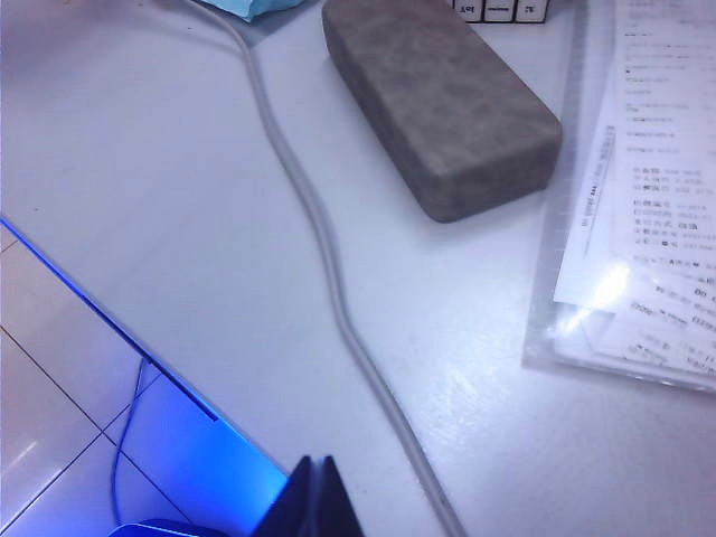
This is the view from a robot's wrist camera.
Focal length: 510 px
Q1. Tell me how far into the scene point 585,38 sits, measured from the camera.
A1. around 11.5 inches

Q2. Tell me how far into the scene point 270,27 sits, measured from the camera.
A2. around 13.4 inches

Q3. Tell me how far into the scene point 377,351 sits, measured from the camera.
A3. around 7.8 inches

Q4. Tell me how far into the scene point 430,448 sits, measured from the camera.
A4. around 6.9 inches

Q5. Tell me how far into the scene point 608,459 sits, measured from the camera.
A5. around 6.6 inches

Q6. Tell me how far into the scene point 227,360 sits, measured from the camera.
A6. around 8.0 inches

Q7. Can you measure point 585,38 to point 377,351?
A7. around 8.8 inches

